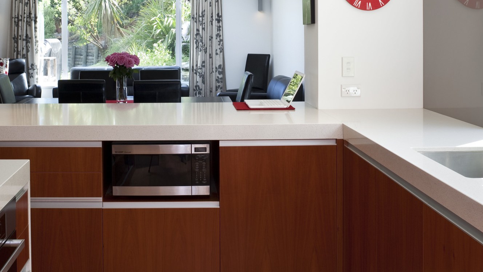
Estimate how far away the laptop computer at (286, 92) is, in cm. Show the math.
Edges: (248, 107), (305, 75)
Physical span ≈ 37.5 cm
Apparent span = sqrt((305 - 248)^2 + (107 - 75)^2) = 65 px
Focal length ≈ 610 px
Depth = focal length * physical span / apparent span = 610 * 37.5 / 65 = 351.9 cm
